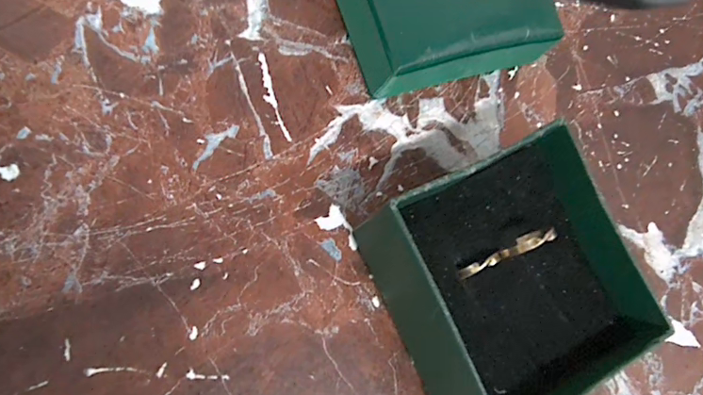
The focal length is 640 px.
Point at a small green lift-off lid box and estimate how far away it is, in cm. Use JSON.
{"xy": [509, 286], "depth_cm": 22.5}
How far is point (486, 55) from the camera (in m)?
0.248
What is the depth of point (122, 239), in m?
0.201
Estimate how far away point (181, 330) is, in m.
0.201
